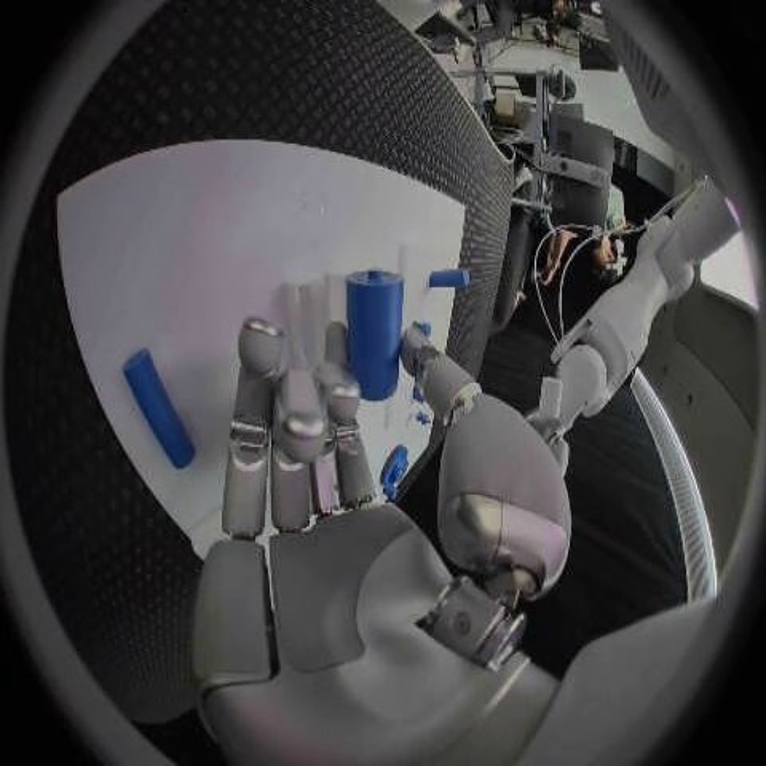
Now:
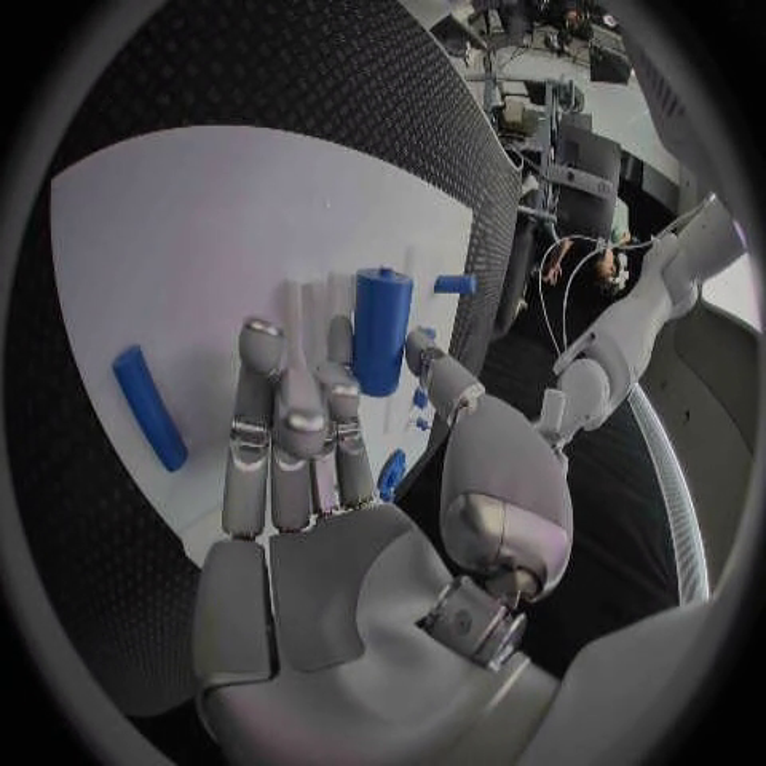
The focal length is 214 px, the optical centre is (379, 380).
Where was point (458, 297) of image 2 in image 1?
[454, 291]
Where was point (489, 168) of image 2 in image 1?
[479, 163]
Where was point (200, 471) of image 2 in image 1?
[207, 470]
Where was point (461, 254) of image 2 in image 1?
[455, 249]
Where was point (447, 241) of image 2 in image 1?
[440, 237]
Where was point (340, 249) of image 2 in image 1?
[335, 251]
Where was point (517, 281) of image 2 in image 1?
[515, 273]
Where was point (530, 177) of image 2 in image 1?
[524, 169]
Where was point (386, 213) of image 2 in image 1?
[379, 213]
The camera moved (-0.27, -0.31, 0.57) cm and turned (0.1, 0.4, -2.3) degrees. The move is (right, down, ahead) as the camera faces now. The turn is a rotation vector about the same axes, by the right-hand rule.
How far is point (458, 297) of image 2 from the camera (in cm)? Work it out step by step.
Match in image 1: (454, 291)
Lens distortion: too large to triangulate
Depth by eye ≈ 31.0 cm
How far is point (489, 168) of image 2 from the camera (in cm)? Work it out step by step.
Match in image 1: (479, 163)
Lens distortion: too large to triangulate
Depth by eye ≈ 25.9 cm
